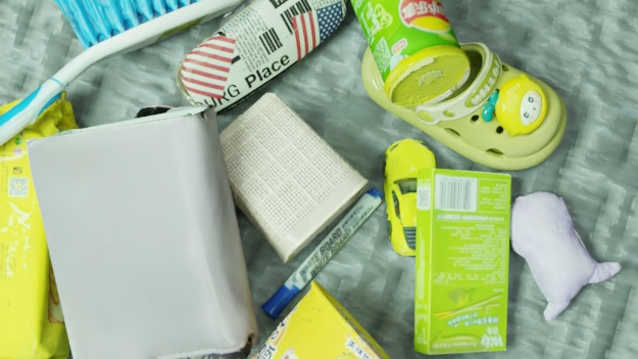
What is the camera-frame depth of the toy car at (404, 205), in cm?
82.4
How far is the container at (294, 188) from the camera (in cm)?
78.5
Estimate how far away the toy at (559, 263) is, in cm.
83.0
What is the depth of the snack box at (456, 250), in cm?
80.6
